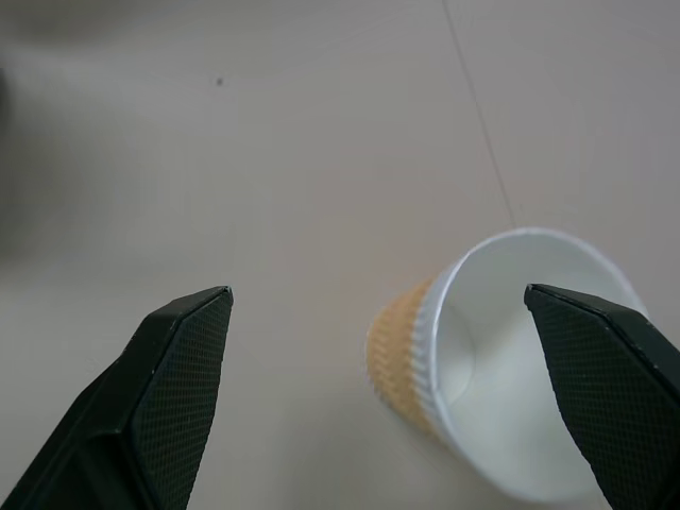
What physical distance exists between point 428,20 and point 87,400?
0.893 feet

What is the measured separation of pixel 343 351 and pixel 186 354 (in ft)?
0.420

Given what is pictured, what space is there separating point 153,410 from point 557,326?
0.080m

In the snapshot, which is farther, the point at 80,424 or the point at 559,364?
the point at 559,364

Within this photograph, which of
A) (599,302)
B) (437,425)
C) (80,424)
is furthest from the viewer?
(437,425)

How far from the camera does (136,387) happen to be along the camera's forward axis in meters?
0.060

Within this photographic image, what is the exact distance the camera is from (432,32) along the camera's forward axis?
0.254 meters

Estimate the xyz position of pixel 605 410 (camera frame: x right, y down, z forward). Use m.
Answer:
(0.047, 0.027, 0.072)

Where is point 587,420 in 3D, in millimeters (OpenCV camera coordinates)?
(47, 31, 78)

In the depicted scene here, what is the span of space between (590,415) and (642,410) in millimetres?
14

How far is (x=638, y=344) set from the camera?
67 millimetres

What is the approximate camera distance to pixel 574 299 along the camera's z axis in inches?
3.36

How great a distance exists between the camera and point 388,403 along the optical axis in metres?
0.191

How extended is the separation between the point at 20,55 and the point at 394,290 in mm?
199

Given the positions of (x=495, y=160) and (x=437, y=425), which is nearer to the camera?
(x=437, y=425)

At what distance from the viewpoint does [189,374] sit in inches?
2.89

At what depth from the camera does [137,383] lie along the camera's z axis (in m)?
0.061

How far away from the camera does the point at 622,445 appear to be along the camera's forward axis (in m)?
0.068

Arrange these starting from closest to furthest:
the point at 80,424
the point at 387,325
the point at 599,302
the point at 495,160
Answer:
the point at 80,424 → the point at 599,302 → the point at 387,325 → the point at 495,160

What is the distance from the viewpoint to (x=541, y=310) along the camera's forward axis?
97mm

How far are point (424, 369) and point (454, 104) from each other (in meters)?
0.177

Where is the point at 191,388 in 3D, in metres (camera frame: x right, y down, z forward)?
(-0.025, 0.024, 0.074)

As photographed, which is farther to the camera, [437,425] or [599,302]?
[437,425]
